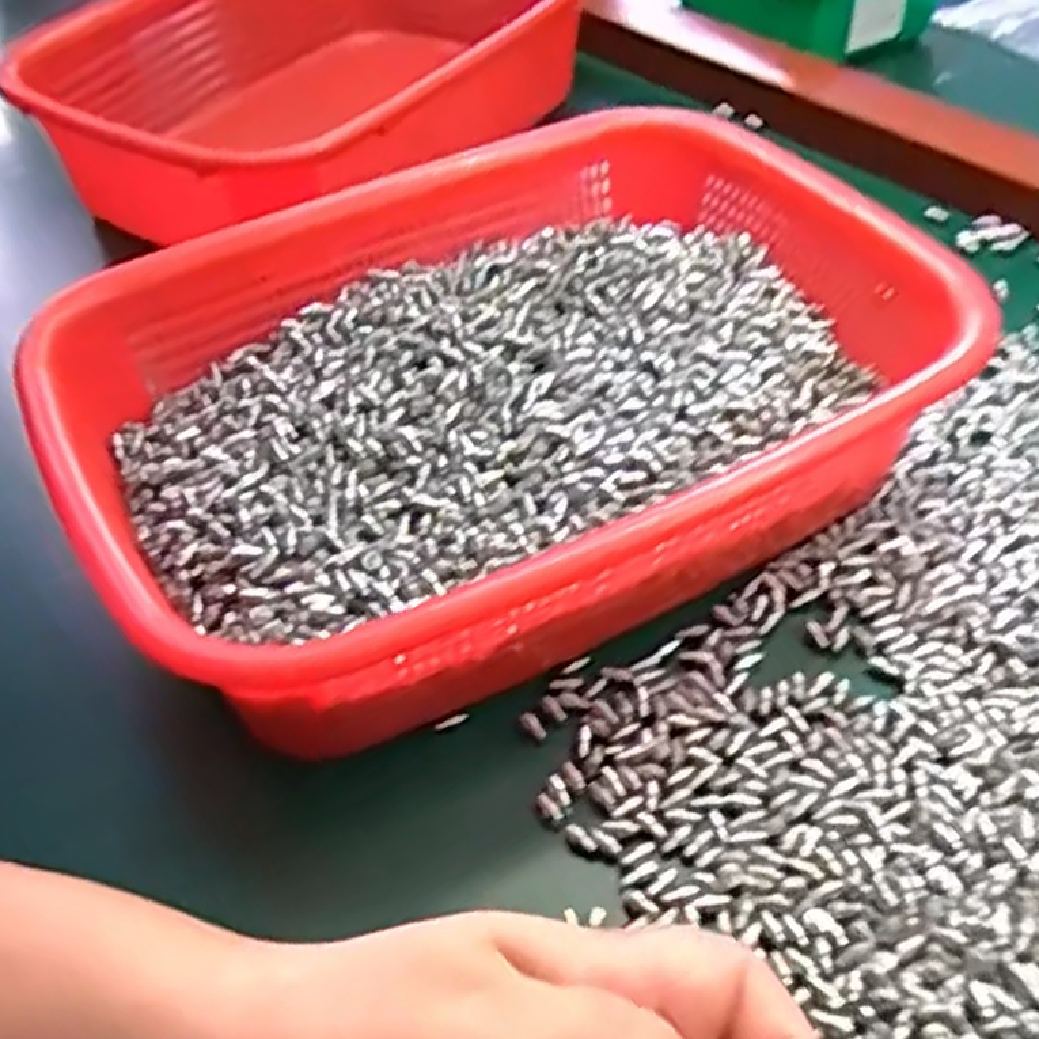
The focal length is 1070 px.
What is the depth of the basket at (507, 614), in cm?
37.7
